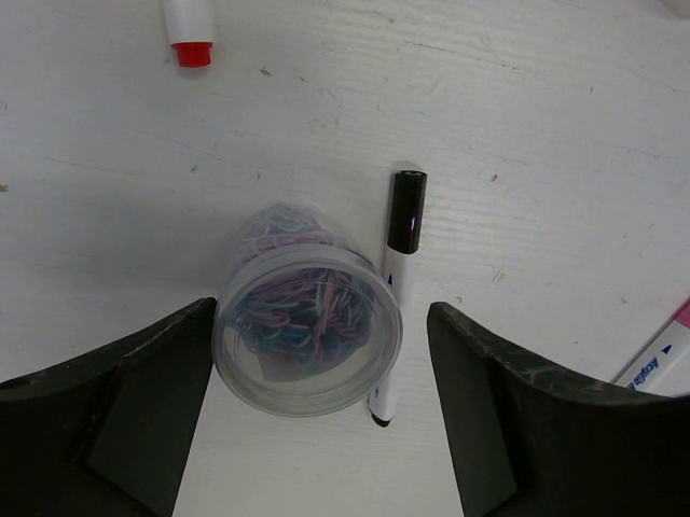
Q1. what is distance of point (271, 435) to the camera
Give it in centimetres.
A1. 21.4 centimetres

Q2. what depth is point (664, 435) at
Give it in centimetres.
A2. 4.5 centimetres

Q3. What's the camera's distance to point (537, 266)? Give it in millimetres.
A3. 186 millimetres

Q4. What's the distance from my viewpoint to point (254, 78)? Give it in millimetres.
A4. 144 millimetres

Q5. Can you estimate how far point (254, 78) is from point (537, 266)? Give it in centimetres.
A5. 14.0 centimetres

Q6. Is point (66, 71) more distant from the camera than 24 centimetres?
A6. No

